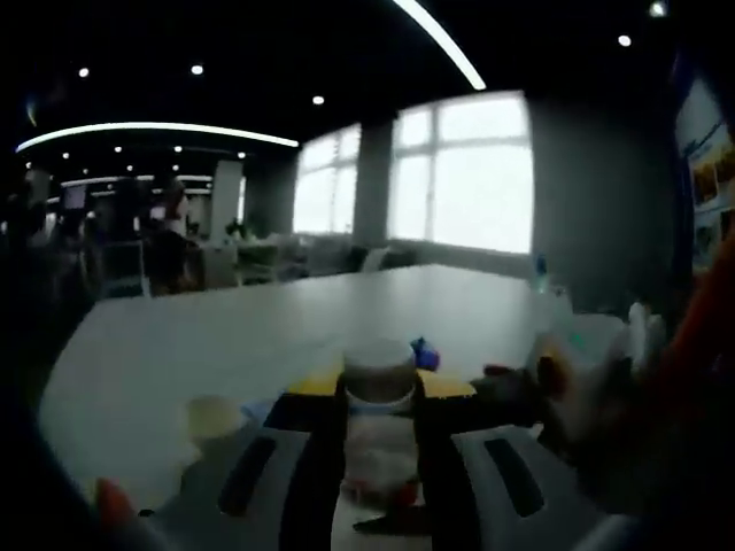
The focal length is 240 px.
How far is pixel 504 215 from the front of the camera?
211.6 centimetres

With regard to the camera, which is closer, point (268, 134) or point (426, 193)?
point (426, 193)

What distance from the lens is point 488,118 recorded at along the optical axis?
6.727 feet

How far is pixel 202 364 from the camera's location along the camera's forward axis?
1.187 ft

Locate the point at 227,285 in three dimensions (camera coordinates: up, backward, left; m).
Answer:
(-0.201, -2.668, 1.887)

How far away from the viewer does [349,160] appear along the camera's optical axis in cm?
345.1

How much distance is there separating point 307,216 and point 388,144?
206.9cm

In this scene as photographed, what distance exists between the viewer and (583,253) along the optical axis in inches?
61.86

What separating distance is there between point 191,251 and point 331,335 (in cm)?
276.2

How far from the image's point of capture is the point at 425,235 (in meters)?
2.765

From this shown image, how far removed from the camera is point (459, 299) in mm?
1027

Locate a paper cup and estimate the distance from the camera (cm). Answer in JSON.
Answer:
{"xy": [211, 416], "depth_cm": 17.6}

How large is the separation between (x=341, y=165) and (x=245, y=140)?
9.063 ft

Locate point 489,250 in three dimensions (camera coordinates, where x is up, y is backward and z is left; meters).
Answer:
(0.186, -2.250, -1.122)

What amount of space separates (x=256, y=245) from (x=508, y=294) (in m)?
3.046

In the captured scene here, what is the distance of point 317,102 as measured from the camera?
2.396 meters

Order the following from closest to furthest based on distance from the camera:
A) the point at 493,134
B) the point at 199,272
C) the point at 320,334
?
the point at 320,334
the point at 493,134
the point at 199,272

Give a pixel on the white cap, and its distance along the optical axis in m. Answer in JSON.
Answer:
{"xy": [380, 365], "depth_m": 0.089}

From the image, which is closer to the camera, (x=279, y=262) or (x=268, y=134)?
(x=279, y=262)
